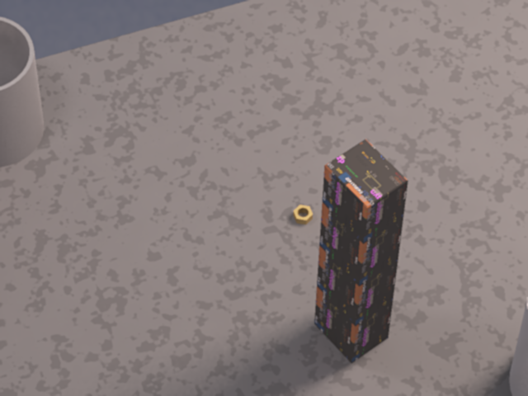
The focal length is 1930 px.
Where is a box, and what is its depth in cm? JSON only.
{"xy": [359, 249], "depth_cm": 127.5}
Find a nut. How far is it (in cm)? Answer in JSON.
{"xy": [305, 210], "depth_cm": 146.6}
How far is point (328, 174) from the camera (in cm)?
125.1
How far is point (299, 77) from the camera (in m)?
1.544
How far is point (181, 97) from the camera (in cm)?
153.1
